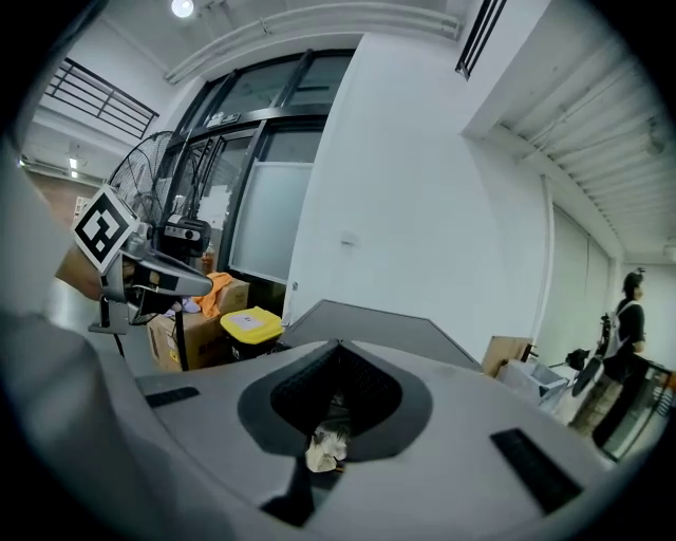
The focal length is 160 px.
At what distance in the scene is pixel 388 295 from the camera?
1067 millimetres

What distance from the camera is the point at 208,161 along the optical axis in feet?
5.06

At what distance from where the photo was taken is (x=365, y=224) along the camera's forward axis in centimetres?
107.4

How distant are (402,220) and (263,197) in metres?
1.40

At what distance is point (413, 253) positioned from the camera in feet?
3.42

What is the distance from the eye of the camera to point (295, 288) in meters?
0.64

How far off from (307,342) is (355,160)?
1216mm

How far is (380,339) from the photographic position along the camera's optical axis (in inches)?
18.98

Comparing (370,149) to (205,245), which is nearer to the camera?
(205,245)

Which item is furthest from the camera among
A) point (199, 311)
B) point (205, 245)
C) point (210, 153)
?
point (210, 153)

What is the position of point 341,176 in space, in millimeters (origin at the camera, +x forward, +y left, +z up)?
(1085, 2, 646)

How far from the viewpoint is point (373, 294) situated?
1077 mm

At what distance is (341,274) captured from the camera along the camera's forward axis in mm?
1098

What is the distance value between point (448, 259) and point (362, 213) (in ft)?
2.26

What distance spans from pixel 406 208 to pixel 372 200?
24.4cm

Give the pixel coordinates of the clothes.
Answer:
(325,449)

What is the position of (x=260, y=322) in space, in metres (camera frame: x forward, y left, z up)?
(0.977, 0.548, -0.386)

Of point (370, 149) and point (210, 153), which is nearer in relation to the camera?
point (370, 149)
